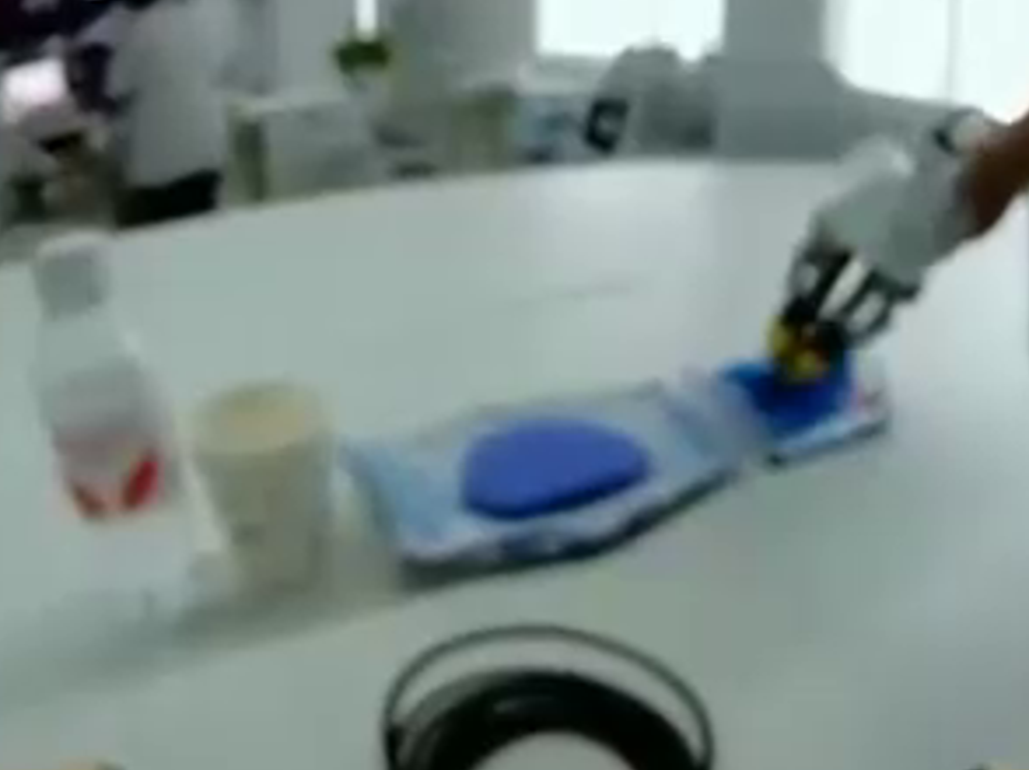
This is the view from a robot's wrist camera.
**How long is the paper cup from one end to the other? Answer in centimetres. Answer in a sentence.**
A ruler laid along the paper cup would read about 9.6 cm.

